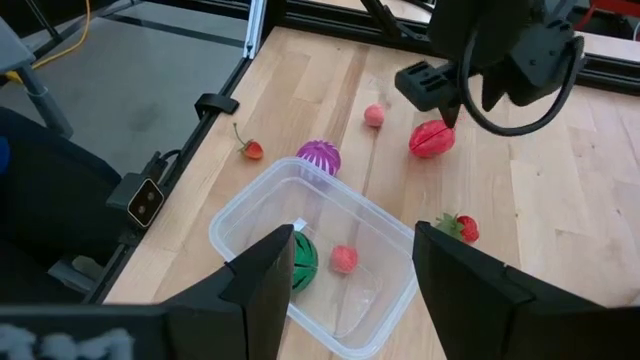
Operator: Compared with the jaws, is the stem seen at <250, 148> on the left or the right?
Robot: Left
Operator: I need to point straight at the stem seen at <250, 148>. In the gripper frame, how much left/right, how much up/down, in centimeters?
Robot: 10.0 centimeters left, 4.9 centimeters down
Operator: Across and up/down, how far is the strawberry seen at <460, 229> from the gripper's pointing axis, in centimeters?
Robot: 14.2 centimeters right, 11.7 centimeters down
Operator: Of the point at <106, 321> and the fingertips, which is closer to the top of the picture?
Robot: The fingertips
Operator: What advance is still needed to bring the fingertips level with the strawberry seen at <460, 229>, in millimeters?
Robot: 217 millimeters
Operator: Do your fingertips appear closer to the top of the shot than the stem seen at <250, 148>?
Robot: No
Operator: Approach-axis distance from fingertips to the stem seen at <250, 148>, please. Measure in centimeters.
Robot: 30.3 centimeters
